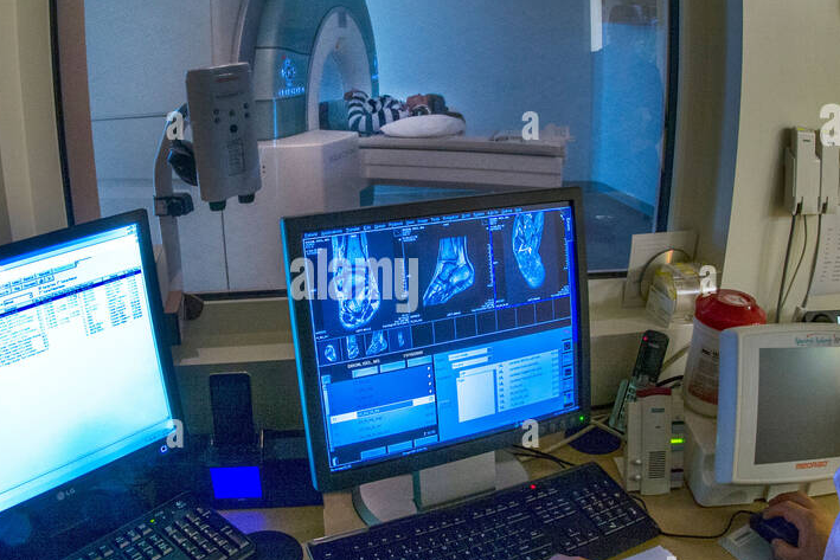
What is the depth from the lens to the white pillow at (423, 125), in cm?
230.7
